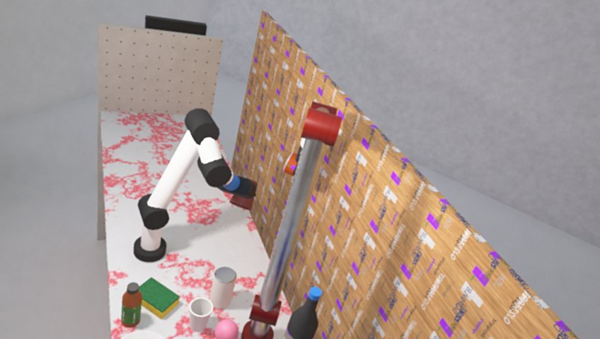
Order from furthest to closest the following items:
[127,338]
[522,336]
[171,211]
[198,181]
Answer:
[198,181], [171,211], [127,338], [522,336]

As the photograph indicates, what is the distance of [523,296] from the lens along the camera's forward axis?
0.855 m

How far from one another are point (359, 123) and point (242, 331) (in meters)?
0.709

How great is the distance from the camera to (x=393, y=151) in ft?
3.999

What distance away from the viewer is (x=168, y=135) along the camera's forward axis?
2083mm

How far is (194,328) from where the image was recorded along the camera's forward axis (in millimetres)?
1249

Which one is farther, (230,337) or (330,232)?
(330,232)

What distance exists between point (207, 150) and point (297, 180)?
36.0 cm

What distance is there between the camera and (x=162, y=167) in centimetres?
186.6

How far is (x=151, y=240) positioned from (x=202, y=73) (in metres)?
1.056

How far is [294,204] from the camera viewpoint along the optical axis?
3.408 ft

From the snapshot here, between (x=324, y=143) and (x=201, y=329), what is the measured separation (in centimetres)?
68.0

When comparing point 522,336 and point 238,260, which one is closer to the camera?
point 522,336

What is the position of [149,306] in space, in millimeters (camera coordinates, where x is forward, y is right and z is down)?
(1266, -432, 395)

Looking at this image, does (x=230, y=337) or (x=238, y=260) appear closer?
(x=230, y=337)

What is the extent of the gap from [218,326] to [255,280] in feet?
0.875

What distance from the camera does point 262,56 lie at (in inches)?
83.94

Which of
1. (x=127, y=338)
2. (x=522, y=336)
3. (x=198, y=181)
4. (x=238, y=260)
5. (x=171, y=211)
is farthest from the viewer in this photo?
(x=198, y=181)

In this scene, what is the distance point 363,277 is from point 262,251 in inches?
16.06

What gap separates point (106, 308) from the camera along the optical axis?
86.79 inches

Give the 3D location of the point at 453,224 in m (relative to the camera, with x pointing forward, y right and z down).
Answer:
(1.019, 0.354, 0.127)

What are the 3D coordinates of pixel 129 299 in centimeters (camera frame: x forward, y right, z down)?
(116.6, -45.2, 34.3)

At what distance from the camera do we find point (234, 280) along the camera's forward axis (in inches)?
51.07
